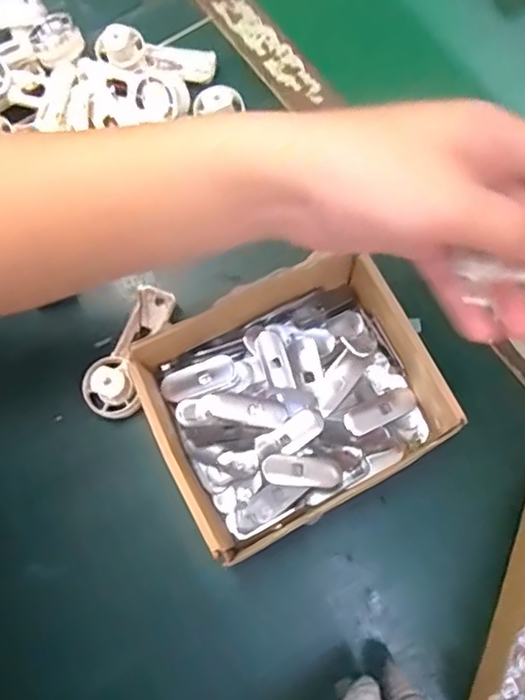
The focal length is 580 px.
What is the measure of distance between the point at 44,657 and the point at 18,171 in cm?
28.0

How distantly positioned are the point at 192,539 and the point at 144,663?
0.08m

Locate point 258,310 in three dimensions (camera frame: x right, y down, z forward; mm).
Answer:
(-2, -27, 389)

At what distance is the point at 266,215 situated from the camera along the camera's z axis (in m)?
0.27

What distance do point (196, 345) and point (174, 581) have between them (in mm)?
153

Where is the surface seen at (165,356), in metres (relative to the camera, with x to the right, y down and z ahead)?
(-0.064, 0.004, 0.383)

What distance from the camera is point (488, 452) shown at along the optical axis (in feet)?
1.25

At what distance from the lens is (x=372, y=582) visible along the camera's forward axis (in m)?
0.37

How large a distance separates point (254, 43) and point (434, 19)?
18.2 centimetres

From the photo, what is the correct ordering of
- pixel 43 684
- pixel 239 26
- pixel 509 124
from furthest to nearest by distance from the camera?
1. pixel 239 26
2. pixel 43 684
3. pixel 509 124

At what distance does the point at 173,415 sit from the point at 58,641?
0.15 meters

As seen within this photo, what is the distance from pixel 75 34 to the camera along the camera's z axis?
442 millimetres

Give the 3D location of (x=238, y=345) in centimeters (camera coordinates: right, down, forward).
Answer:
(-1.6, -0.3, 39.2)

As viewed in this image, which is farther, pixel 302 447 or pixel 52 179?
pixel 302 447

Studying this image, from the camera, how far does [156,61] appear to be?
0.46m

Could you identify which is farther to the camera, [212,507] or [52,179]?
[212,507]

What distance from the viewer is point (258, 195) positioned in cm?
25.5

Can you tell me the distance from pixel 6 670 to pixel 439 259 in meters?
0.34

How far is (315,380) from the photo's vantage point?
392 mm

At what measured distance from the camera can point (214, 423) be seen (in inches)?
14.98

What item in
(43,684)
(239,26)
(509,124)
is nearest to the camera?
(509,124)

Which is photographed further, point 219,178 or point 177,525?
point 177,525

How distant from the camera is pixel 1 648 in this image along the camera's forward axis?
0.35m
